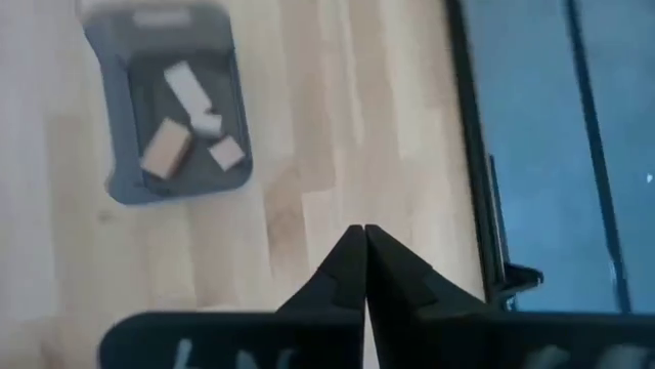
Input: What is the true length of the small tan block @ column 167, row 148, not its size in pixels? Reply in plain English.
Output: Roughly 2.4 in.
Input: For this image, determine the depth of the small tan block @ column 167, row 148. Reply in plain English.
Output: About 14.2 in.
